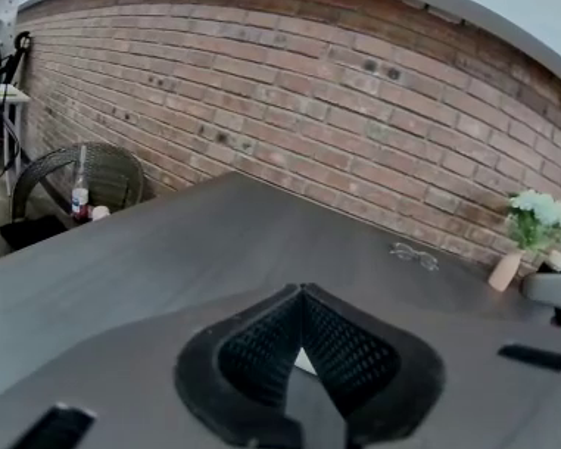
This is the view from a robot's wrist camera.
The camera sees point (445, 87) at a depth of 44.5 centimetres.
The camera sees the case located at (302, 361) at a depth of 22.8 centimetres.
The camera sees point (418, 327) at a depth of 32.2 centimetres.
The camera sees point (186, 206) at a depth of 44.0 centimetres.
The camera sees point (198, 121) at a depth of 70.2 centimetres.
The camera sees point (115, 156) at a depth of 74.8 centimetres.
